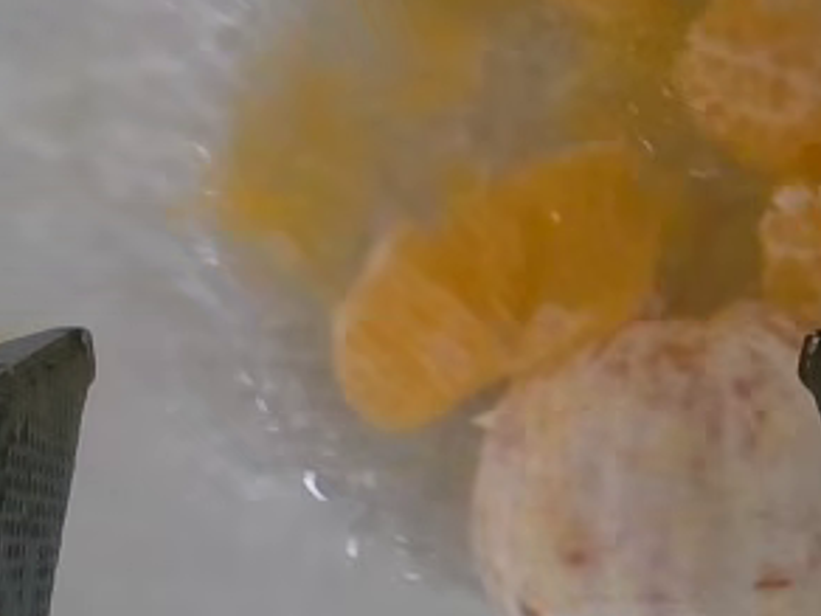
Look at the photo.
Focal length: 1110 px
Let's figure out how wide the orange segments is. I need it in centimetres. Tell me briefly.
I'd put it at 2.5 centimeters.

What does the orange segments measure lengthwise? I need it in centimetres. Tell me briefly.
Maybe 4.7 centimeters.

